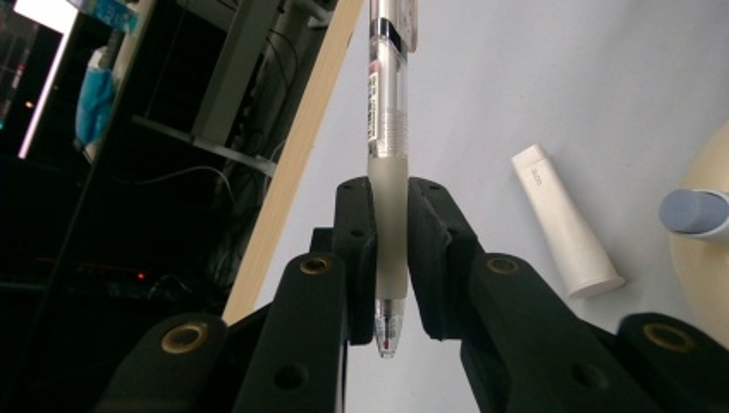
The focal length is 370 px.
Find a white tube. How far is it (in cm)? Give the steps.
Location: (583, 262)
Edges: (515, 157), (599, 292)
Size in the image = √((599 − 515)² + (292 − 157)²) = 159 px
True size ≈ 8.8 cm
Distance = focal length × true size / size in the image = 370 × 8.8 / 159 = 20.5 cm
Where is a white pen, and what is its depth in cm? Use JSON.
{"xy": [392, 26], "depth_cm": 9.8}
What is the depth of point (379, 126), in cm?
9.7
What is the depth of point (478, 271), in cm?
7.2
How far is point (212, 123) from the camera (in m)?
1.534
